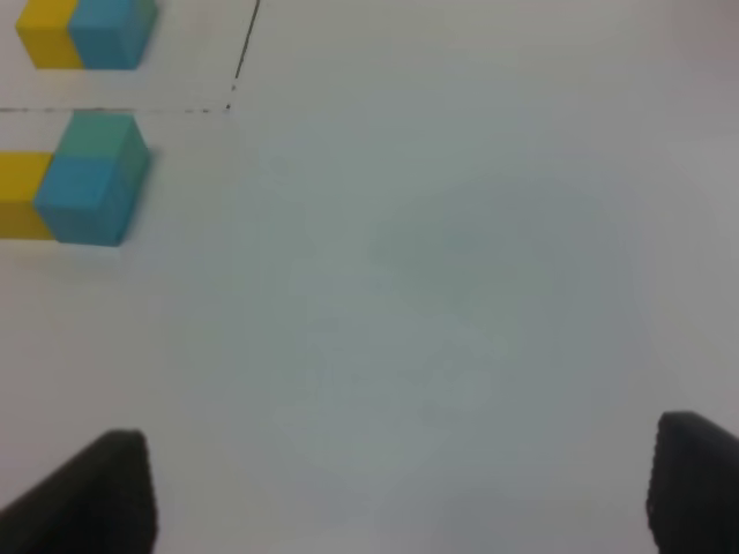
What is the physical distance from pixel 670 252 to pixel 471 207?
0.122 m

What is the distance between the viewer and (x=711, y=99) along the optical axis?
50.3 centimetres

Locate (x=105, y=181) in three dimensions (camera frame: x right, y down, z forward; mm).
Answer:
(-160, -58, 426)

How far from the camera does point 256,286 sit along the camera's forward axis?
0.419 metres

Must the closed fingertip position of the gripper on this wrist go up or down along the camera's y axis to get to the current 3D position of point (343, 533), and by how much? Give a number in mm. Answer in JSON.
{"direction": "down", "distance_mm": 91}

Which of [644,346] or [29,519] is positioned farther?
[644,346]

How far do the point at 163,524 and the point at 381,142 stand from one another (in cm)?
27.9

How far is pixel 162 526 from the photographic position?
0.338m

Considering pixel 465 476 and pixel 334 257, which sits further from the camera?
pixel 334 257

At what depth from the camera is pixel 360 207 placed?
17.83 inches

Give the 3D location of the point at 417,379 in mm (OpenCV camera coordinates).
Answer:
(25, 55, 381)

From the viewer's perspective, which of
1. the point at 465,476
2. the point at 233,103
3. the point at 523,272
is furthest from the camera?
the point at 233,103

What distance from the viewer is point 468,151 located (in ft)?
1.572

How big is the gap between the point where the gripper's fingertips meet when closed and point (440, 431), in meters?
0.250

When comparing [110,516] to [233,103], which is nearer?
[110,516]

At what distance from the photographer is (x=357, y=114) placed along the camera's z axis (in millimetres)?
504

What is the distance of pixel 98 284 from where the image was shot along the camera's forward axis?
42.2cm

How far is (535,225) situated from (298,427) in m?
0.194

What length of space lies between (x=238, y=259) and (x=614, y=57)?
0.322 m

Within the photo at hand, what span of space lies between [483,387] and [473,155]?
0.174 metres

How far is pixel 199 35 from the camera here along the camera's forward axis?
56.1 cm

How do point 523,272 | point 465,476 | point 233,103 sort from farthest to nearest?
point 233,103 → point 523,272 → point 465,476

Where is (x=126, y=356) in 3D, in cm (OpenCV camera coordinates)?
(-13.6, 4.3, 39.3)

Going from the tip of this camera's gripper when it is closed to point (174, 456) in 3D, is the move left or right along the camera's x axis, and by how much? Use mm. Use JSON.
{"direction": "left", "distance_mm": 102}

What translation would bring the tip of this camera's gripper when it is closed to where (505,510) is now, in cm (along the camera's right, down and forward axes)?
(6.1, 8.2, 21.9)

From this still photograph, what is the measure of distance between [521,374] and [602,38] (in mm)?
304

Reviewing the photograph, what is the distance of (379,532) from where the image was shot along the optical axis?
1.096 feet
